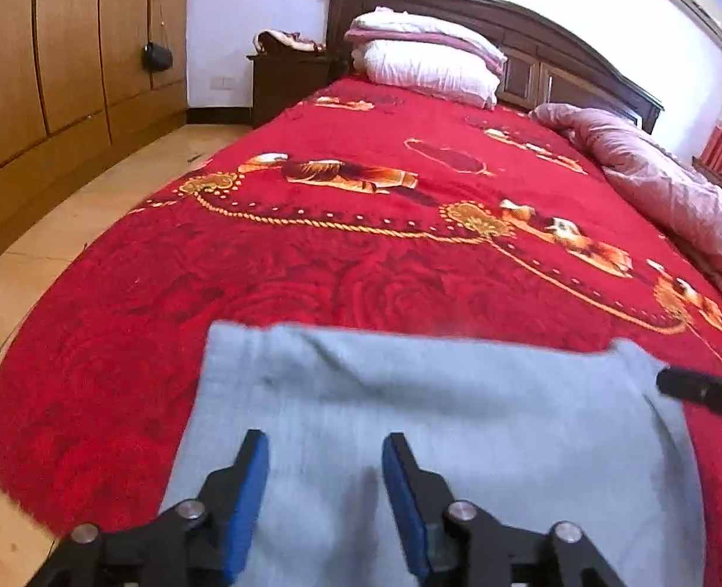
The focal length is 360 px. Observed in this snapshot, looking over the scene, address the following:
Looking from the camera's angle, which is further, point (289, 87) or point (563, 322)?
point (289, 87)

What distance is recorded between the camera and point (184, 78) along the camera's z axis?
187.5 cm

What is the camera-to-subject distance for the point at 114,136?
56.23 inches

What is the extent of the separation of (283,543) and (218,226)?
0.820ft

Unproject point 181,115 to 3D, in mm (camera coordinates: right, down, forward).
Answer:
(-1143, -1249, 2005)

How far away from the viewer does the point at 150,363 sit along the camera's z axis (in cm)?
16.9

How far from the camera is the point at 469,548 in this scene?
0.192ft

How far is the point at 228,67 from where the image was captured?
1913 millimetres

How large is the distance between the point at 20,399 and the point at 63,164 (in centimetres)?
162.7

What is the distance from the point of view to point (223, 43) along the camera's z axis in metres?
1.799

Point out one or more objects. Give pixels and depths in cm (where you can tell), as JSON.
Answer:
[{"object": "pink quilt", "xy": [692, 199]}, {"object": "red bed", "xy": [338, 252], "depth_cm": 26.6}]

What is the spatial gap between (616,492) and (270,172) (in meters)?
0.410

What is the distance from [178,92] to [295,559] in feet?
8.339

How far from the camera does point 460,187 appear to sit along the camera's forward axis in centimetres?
42.5

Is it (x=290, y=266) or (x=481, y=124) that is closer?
(x=290, y=266)

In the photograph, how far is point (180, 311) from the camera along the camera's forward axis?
0.201 meters

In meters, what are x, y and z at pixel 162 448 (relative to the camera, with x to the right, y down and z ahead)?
(-0.090, 0.069, 0.136)

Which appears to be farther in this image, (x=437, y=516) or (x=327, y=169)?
(x=327, y=169)
